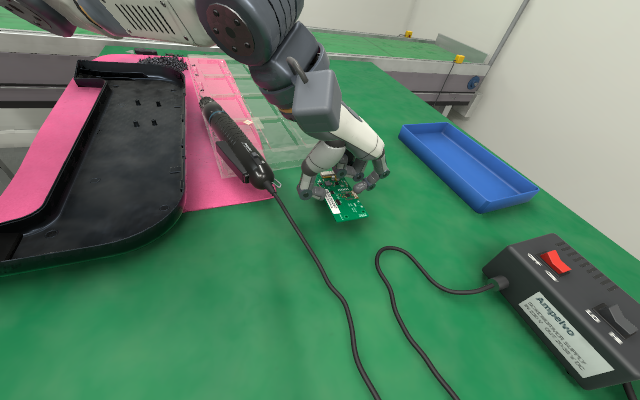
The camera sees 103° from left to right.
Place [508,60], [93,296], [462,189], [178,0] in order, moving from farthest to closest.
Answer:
1. [508,60]
2. [462,189]
3. [93,296]
4. [178,0]

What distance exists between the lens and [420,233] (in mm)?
349

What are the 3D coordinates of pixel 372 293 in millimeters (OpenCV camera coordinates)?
(57, 101, 275)

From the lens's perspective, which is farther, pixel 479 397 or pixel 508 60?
pixel 508 60

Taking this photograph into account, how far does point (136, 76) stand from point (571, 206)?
148.1 cm

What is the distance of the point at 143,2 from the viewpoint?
191 millimetres

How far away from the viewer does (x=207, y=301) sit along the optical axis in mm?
242

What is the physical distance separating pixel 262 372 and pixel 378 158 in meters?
0.236

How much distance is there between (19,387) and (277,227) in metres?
0.234

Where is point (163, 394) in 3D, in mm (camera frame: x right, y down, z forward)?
(-117, 146, 190)

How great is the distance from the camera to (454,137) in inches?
21.80

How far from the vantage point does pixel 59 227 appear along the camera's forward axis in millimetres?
267

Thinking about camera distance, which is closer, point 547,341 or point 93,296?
point 93,296

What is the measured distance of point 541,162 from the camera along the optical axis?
1.074 meters

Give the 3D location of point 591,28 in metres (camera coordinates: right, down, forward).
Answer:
(0.946, -0.597, 0.884)

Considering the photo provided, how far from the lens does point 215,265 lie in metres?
0.270

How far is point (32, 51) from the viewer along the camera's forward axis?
62.3 centimetres

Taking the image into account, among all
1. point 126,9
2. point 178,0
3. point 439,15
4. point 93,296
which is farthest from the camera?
point 439,15

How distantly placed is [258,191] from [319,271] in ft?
0.474

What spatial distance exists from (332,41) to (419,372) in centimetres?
116.2

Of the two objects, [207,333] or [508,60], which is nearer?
[207,333]

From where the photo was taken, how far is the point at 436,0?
144.4 cm

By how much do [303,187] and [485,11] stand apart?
4.906 ft
